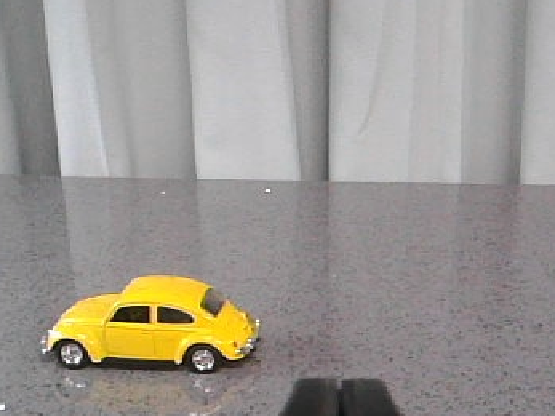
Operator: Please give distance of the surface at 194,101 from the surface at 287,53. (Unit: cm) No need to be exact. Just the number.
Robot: 10
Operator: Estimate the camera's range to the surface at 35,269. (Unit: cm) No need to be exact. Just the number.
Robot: 55
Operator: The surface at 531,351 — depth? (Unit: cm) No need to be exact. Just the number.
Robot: 42
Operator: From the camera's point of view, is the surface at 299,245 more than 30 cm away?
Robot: Yes
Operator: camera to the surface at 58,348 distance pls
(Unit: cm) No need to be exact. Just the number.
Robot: 42
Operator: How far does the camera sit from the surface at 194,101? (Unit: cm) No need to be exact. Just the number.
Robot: 76
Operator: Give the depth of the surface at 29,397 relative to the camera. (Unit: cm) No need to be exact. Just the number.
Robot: 39
